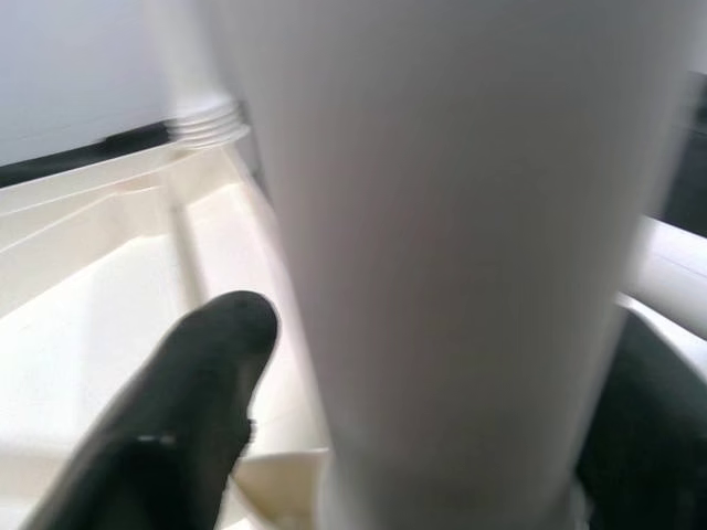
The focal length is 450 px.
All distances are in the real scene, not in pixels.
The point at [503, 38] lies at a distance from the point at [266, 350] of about 6 centimeters.
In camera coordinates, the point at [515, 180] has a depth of 4 centimeters.
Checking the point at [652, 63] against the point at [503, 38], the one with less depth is the point at [503, 38].
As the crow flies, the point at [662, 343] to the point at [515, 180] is 4 centimeters.
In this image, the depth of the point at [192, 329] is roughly 7 centimeters.
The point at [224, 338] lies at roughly 7 centimeters from the camera.
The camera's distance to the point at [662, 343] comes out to 6 centimeters.
